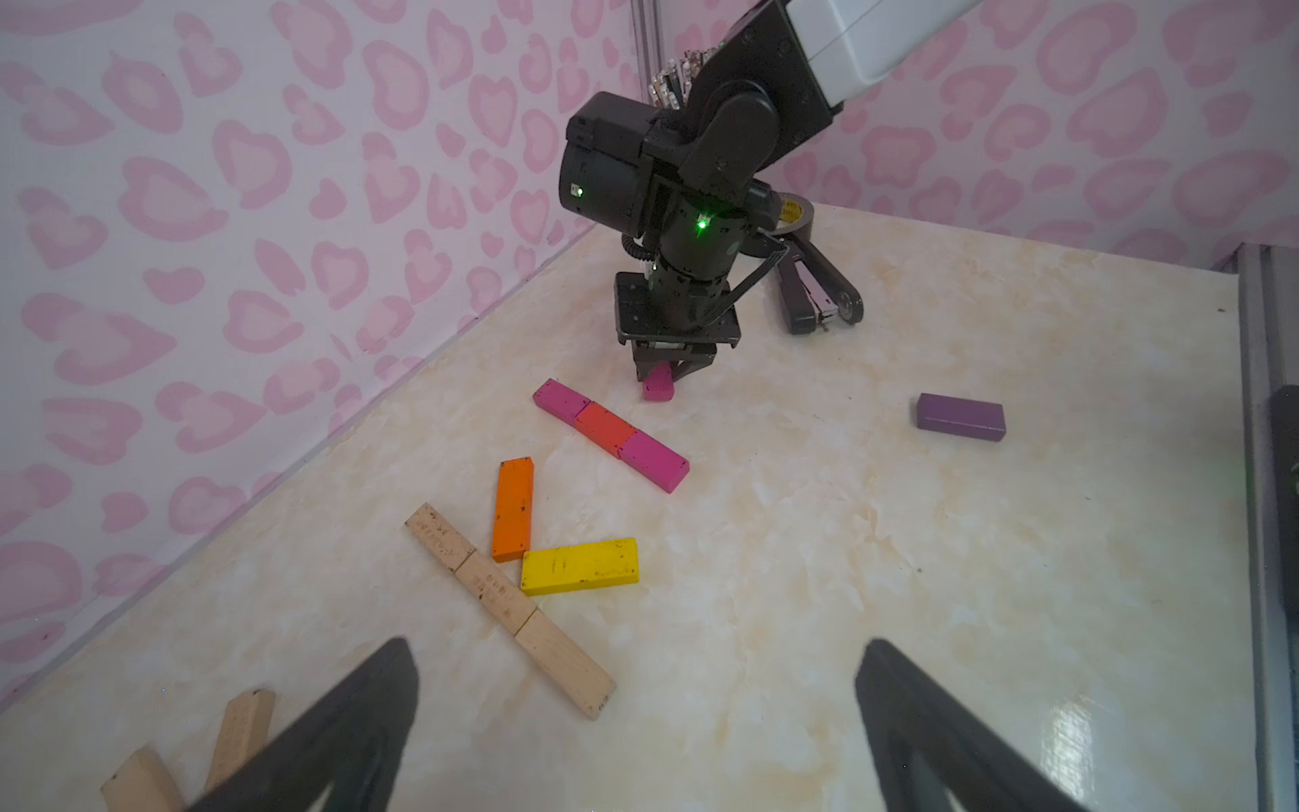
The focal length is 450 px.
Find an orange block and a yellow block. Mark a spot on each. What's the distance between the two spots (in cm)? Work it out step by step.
Orange block: at (511, 534), depth ≈ 37.9 cm
Yellow block: at (588, 565), depth ≈ 34.9 cm
Gap in the image plane ≈ 6.9 cm
Depth gap = 37.9 - 34.9 = 3.0 cm
Total distance = sqrt(gap in the image plane^2 + depth gap^2) = sqrt(6.9^2 + 3.0^2) = 7.5 cm
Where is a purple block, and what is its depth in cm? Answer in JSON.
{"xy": [954, 415], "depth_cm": 37.6}
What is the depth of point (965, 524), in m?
0.337
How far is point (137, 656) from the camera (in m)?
0.380
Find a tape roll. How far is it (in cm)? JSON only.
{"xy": [795, 207], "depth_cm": 59.2}
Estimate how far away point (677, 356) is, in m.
0.359
